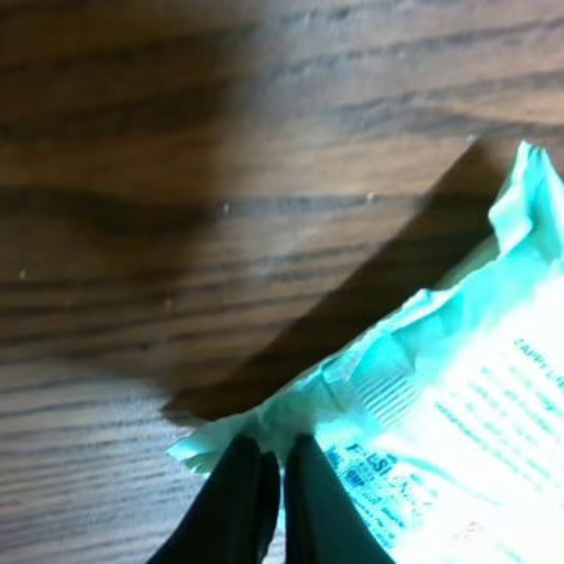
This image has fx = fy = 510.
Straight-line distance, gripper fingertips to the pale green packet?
Roughly 4.7cm

